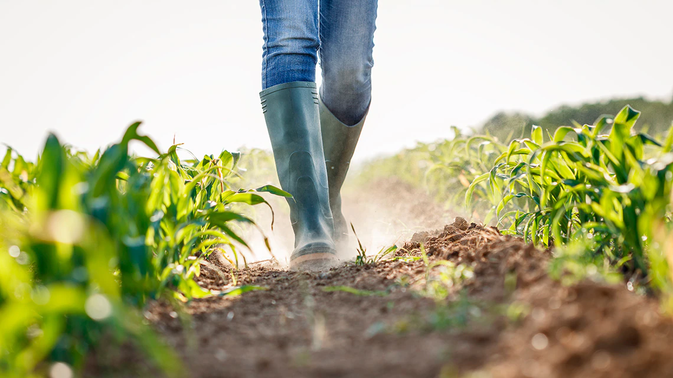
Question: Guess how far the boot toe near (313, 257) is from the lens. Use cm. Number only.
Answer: 140

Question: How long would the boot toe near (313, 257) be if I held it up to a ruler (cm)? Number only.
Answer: 9

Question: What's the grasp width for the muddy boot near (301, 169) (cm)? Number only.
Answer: 10

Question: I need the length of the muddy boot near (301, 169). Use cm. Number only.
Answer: 41

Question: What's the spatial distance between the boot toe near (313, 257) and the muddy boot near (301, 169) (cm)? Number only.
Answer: 21

